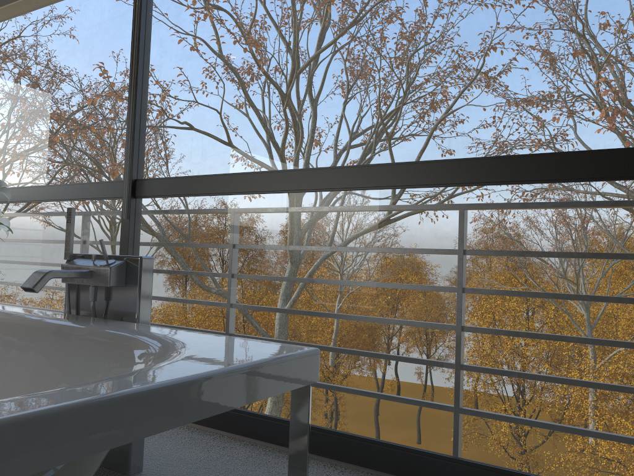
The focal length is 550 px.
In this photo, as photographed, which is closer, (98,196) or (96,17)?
(98,196)

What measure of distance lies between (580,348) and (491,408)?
921cm

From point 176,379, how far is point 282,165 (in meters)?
12.2

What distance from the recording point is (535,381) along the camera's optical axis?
151 ft

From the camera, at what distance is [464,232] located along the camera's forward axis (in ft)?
16.7

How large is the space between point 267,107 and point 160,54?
115 cm

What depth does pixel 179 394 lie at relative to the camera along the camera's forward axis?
0.97 meters

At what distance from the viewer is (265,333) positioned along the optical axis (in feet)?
46.2

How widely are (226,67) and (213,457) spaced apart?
1596 cm

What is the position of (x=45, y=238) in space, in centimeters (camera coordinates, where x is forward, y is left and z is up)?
(475, 235, -5)

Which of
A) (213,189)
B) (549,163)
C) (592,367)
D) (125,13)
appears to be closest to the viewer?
(549,163)

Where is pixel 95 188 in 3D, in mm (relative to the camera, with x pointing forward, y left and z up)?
(2819, 1140, 228)

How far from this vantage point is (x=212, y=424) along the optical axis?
231 centimetres

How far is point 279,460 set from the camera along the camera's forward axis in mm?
1975

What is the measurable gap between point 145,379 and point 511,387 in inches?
105

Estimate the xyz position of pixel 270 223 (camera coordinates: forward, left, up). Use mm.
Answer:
(3699, 311, 61)

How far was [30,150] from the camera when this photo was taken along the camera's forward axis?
2034 cm

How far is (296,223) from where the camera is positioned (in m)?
14.7

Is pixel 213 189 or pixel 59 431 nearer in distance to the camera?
pixel 59 431

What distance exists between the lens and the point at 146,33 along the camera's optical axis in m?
6.15

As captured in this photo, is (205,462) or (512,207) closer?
(205,462)

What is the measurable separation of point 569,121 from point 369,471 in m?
2.43

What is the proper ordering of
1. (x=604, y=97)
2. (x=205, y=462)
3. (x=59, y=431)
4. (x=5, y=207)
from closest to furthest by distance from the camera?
(x=59, y=431), (x=205, y=462), (x=604, y=97), (x=5, y=207)
